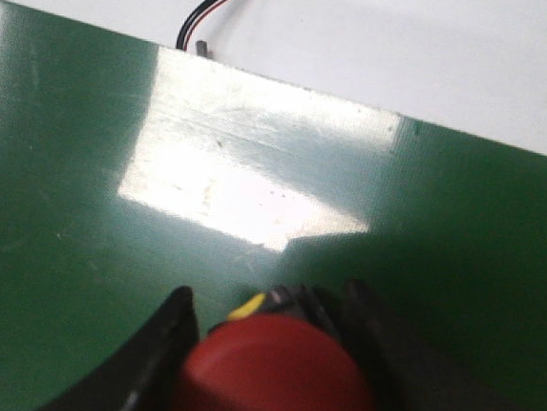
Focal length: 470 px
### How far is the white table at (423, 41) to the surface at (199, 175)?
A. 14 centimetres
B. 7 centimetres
A

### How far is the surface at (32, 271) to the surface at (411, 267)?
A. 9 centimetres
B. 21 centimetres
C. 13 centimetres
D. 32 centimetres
C

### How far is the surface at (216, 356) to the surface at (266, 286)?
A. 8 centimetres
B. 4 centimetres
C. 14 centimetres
A

